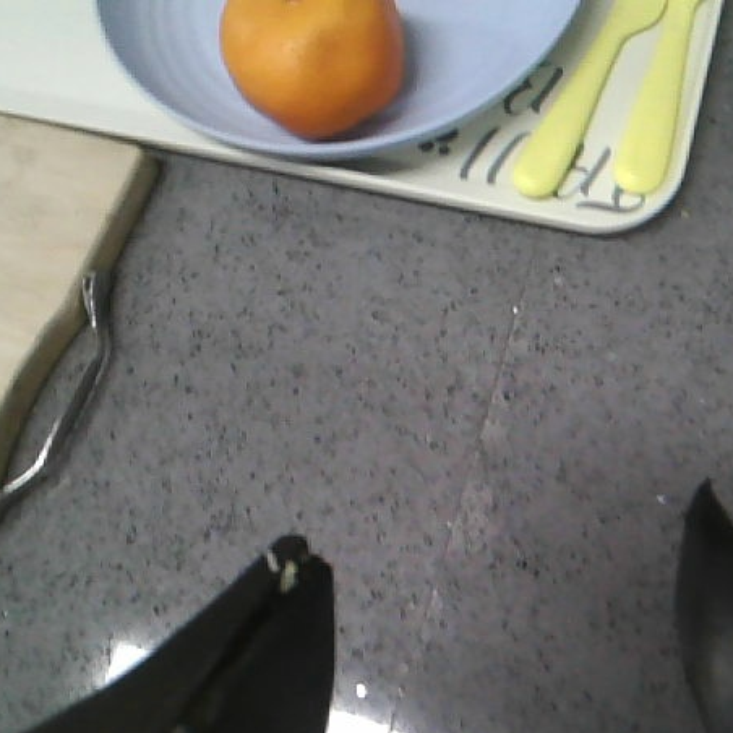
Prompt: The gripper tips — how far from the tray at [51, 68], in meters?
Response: Around 0.378 m to the tray at [51, 68].

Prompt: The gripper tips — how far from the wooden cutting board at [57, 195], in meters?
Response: Around 0.309 m to the wooden cutting board at [57, 195].

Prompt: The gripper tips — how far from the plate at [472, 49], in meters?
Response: Around 0.311 m to the plate at [472, 49].

